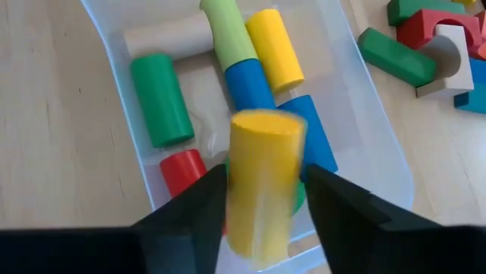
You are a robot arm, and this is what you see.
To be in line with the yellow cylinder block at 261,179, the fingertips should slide 0.004 metres left.
